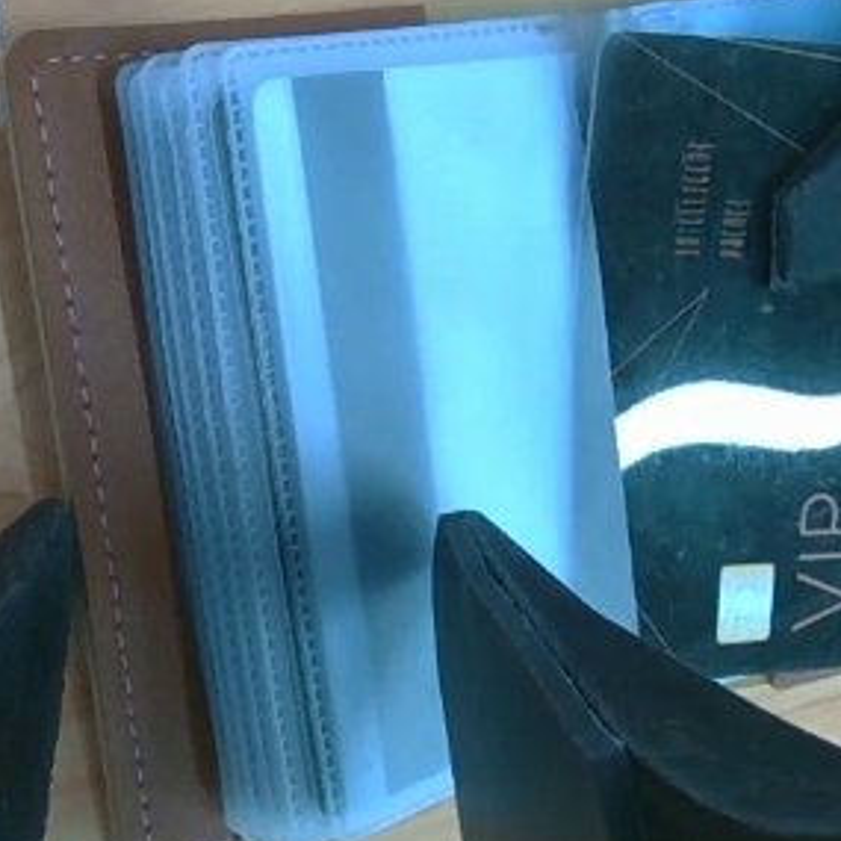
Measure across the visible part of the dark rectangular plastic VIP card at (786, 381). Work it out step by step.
True size ~ 8.5 cm
Edge pixels: (747, 42), (819, 667)
Apparent size = sqrt((819 - 747)**2 + (667 - 42)**2) = 629 px
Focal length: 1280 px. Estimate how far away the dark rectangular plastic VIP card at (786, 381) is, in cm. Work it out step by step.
Depth = focal length * true size / apparent size = 1280 * 8.5 / 629 = 17.3 cm
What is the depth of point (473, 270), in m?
0.154
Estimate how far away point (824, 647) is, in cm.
17.6
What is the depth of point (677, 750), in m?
0.079
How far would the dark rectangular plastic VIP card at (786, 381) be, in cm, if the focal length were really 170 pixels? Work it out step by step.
Depth = focal length * true size / apparent size = 170 * 8.5 / 629 = 2.3 cm
